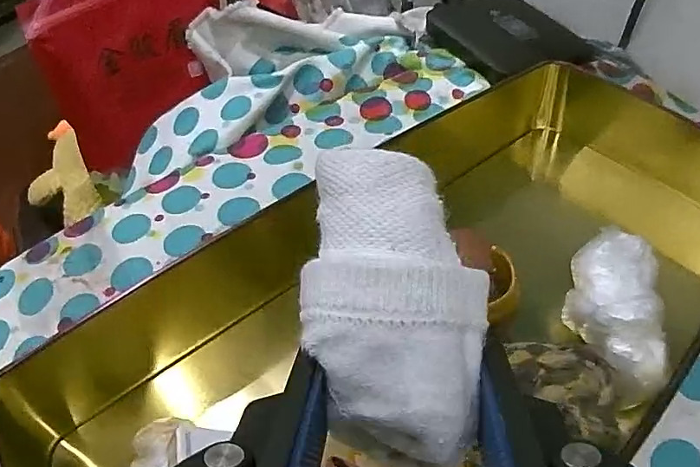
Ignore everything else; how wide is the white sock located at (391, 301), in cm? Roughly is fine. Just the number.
4

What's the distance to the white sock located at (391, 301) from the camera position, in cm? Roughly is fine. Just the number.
11

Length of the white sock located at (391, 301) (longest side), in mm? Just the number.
66

